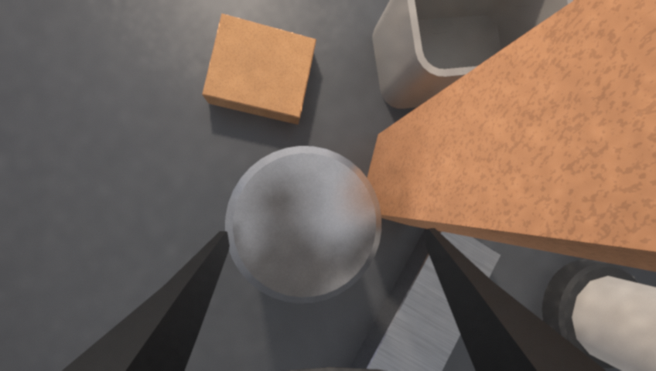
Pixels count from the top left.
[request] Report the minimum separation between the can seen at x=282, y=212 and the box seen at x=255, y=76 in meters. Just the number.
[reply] 0.04
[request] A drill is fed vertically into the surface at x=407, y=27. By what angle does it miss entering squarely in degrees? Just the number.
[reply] 89
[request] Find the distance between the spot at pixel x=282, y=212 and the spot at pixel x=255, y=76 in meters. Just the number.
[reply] 0.13
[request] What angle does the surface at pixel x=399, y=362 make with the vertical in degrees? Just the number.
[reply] 90
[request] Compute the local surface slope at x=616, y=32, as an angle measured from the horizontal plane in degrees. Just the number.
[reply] 90
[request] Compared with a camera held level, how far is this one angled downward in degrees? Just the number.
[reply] 81
